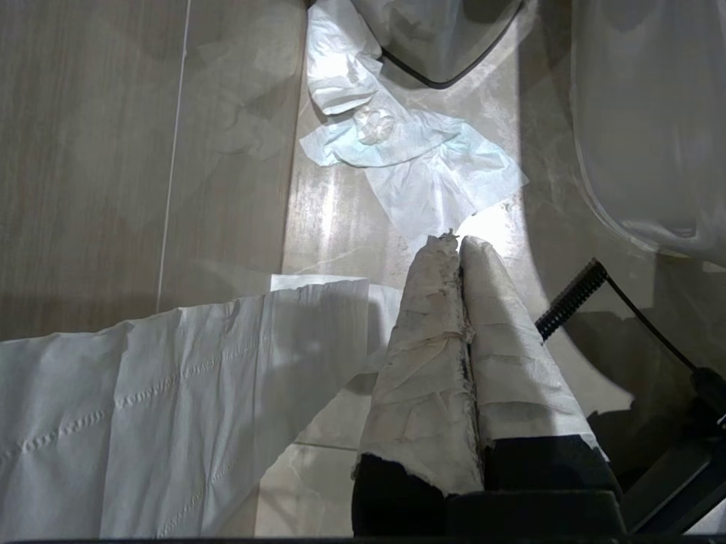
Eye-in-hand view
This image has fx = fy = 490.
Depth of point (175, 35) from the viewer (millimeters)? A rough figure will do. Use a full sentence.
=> The distance between the camera and point (175, 35) comes out to 333 mm.
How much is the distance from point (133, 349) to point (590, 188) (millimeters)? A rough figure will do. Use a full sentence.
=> Taking depth into account, point (133, 349) and point (590, 188) are 575 mm apart.
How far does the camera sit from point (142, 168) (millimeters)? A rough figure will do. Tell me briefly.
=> The depth of point (142, 168) is 318 mm.
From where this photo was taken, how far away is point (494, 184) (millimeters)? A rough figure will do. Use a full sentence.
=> In this image, the depth of point (494, 184) is roughly 596 mm.
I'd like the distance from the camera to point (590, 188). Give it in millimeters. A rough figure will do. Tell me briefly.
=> Point (590, 188) sits 585 mm from the camera.
